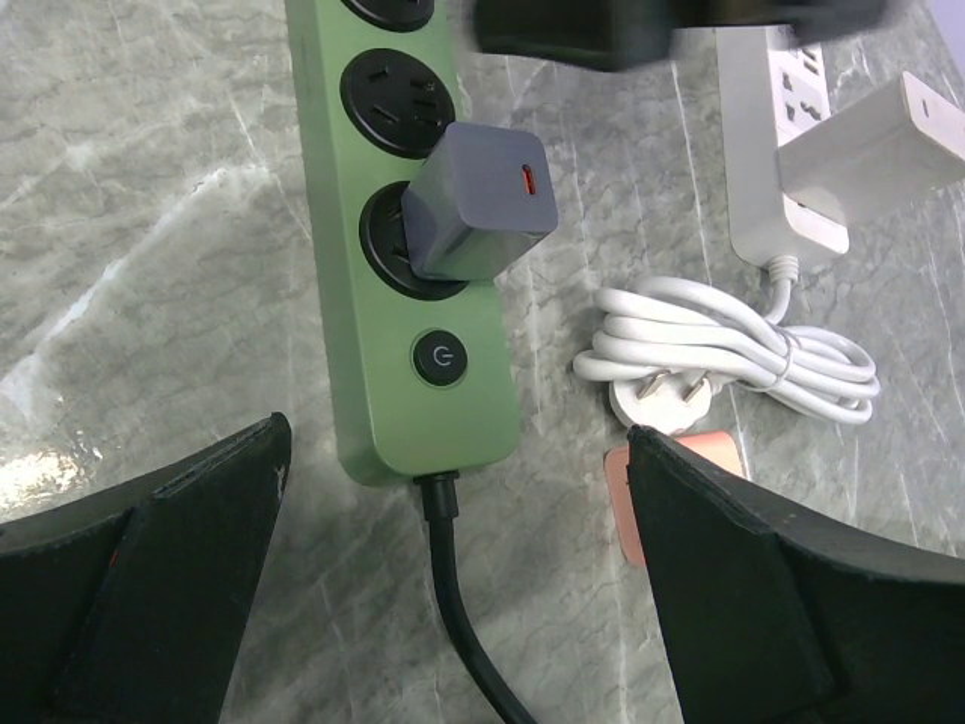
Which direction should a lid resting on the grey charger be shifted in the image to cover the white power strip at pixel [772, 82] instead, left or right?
Right
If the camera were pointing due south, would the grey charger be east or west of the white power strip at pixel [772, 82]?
East
